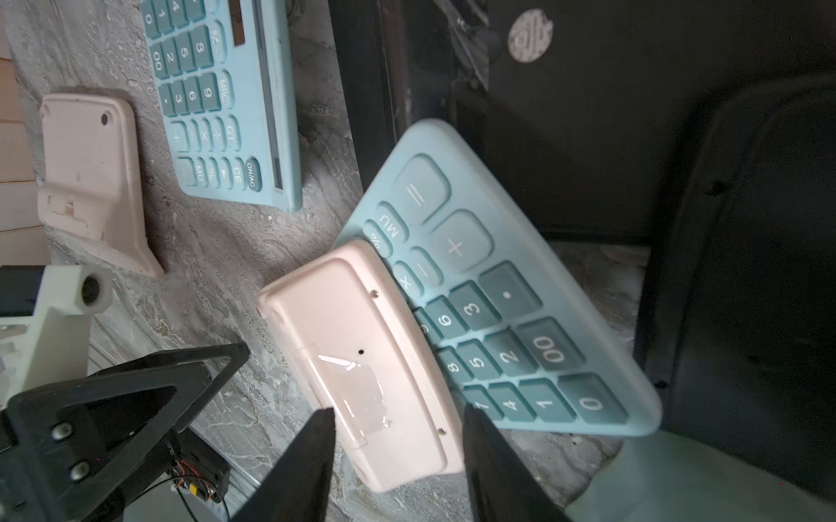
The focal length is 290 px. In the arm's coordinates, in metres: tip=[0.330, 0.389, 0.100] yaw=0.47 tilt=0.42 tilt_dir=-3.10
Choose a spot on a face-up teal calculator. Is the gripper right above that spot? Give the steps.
Face-up teal calculator: at (532, 357)
Spot straight below the gripper: (429, 368)
Gap right in the image ≈ 0.038 m
Gap up in the image ≈ 0.015 m
Image right, in the arm's axes = (cos(yaw), sin(yaw)) = (cos(0.47), sin(0.47)) = (0.892, 0.453)
Image up, in the arm's axes = (-sin(yaw), cos(yaw)) = (-0.453, 0.892)
Move = gap right * image right + gap up * image up = 0.038 * (0.892, 0.453) + 0.015 * (-0.453, 0.892) = (0.027, 0.031) m
Target = tip + move = (0.330, 0.389) + (0.027, 0.031) = (0.357, 0.420) m
Distance to move = sqrt(0.027^2 + 0.031^2) = 0.041 m
Lined up (within 0.02 m)? 0.041 >= 0.02, so no
